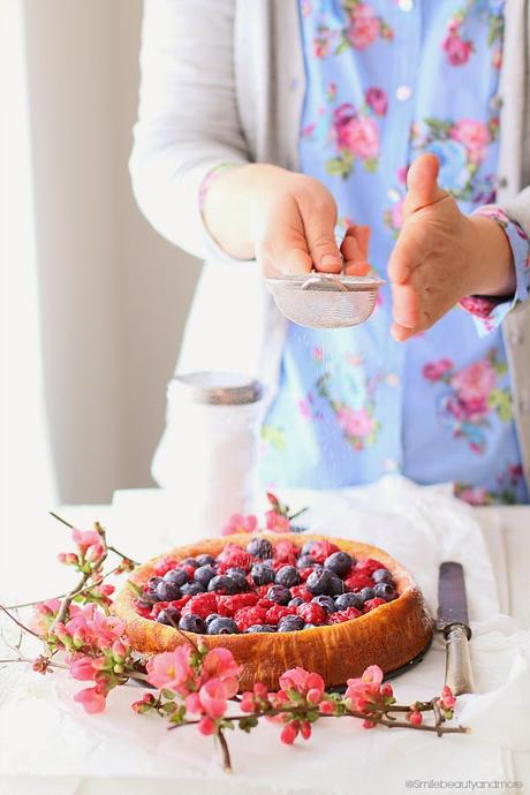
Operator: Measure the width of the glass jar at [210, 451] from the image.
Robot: 79mm
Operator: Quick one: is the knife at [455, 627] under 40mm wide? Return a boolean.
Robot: true
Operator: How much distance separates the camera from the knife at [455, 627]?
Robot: 1098mm
